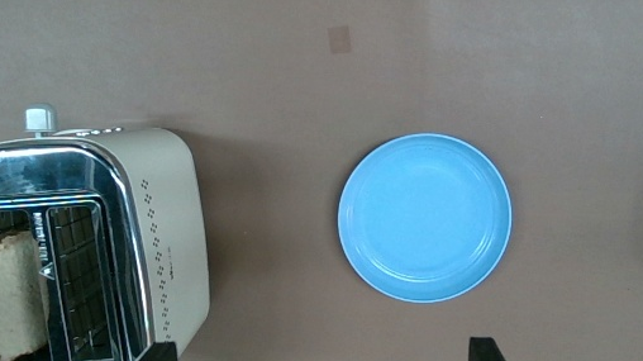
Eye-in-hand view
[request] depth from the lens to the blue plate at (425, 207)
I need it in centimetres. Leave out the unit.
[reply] 57
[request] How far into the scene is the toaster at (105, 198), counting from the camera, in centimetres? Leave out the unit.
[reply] 39
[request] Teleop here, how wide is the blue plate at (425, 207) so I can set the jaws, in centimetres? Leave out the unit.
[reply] 20
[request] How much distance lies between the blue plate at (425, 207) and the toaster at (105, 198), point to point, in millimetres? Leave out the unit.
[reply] 336
